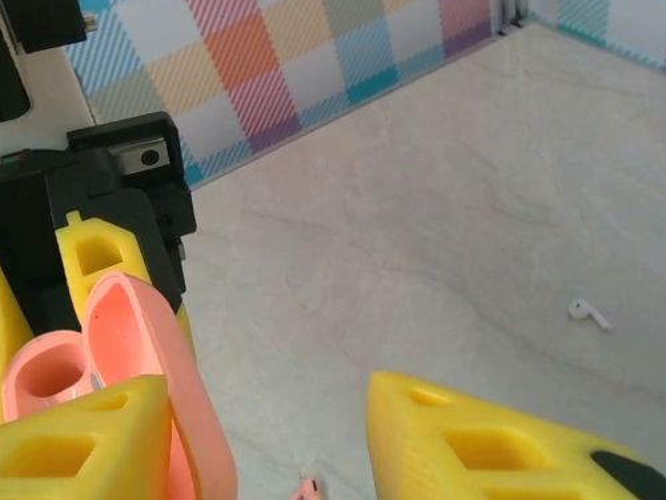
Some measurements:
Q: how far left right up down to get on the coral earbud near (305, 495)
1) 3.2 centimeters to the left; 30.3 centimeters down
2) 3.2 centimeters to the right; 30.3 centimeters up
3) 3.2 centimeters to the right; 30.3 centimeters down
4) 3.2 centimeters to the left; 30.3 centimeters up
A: 3
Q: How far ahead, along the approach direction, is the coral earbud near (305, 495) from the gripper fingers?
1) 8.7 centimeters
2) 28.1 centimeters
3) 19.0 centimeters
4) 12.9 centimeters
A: 3
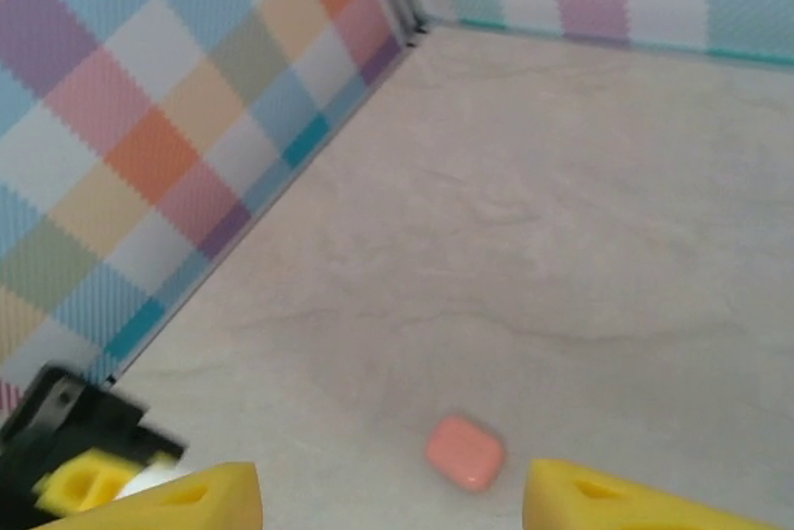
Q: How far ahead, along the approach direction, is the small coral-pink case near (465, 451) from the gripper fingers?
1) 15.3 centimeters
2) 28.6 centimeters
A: 2
